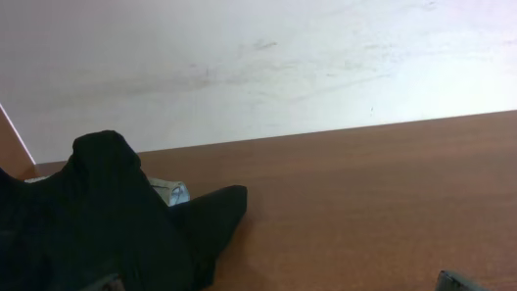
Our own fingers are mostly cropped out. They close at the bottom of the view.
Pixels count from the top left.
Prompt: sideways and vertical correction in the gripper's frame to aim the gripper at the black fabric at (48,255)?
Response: Left by 8.1 in; down by 4.3 in.

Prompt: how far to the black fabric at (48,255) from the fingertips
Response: About 10.8 in.

